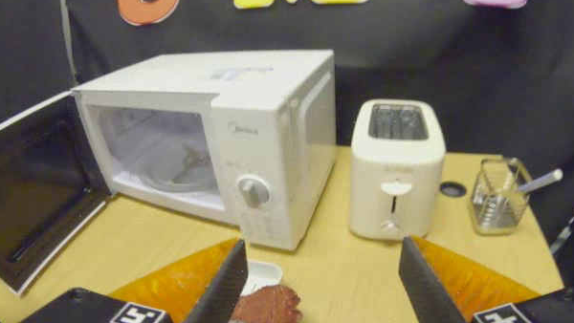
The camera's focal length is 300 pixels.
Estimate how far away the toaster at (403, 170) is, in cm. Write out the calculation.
True size ~ 11.7 cm
Edge pixels: (351, 169), (442, 171)
Apparent size = sqrt((442 - 351)**2 + (171 - 169)**2) = 91 px
Depth = focal length * true size / apparent size = 300 * 11.7 / 91 = 38.6 cm
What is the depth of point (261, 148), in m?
0.32
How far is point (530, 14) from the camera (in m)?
0.55
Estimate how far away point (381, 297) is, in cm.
31.3
